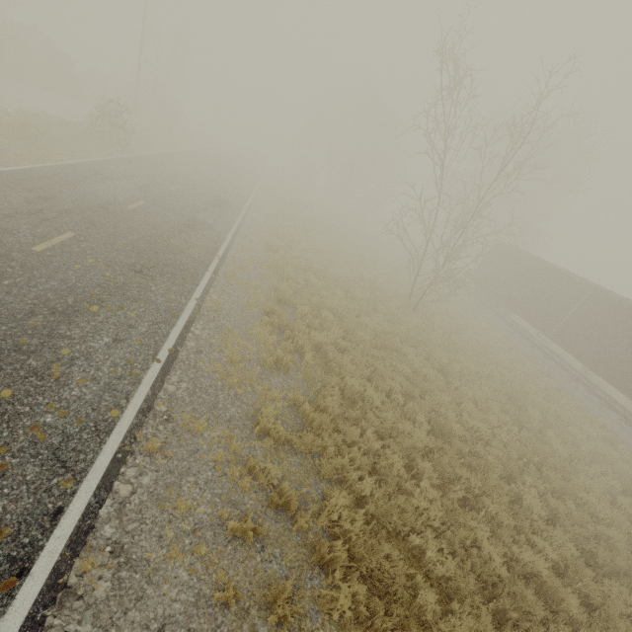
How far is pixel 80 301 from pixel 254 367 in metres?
3.94

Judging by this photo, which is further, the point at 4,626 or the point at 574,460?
the point at 574,460

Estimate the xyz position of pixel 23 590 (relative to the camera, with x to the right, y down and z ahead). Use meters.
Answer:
(-2.89, 2.70, 3.12)

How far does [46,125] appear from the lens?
1617 cm

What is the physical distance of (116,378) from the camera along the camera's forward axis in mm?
5555

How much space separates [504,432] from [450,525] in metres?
4.71

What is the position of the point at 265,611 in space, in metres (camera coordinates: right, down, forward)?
(-0.63, 3.66, 3.91)

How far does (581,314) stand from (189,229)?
21278 millimetres

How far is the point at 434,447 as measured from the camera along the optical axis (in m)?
7.93

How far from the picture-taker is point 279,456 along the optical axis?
589 centimetres

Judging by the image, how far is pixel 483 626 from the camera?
4.75m

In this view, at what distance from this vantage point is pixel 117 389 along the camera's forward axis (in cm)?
539

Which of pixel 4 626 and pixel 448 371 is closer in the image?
pixel 4 626

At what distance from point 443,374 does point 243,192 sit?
65.1 feet

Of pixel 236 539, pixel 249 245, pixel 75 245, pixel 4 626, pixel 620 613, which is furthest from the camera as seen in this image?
pixel 249 245

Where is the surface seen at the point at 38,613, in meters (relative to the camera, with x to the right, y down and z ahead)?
(-2.70, 2.90, 3.07)

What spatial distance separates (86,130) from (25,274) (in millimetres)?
18421

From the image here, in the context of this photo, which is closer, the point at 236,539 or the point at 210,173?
the point at 236,539

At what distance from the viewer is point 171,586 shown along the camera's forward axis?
374 cm

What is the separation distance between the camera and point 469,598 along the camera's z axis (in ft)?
16.2

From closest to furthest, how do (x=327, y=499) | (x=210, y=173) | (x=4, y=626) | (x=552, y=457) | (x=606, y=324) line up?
(x=4, y=626)
(x=327, y=499)
(x=552, y=457)
(x=606, y=324)
(x=210, y=173)
